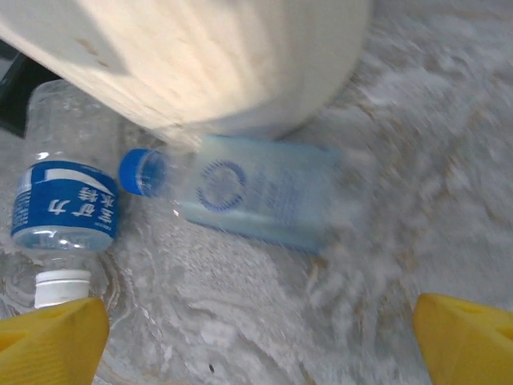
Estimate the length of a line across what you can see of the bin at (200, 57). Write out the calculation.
Actual size ≈ 18.3 cm
Edge pixels: (51, 70), (351, 70)
Size in the image = 351 − 51 = 300 px
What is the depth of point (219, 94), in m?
0.171
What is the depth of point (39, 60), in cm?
14.8
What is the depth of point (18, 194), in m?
0.202
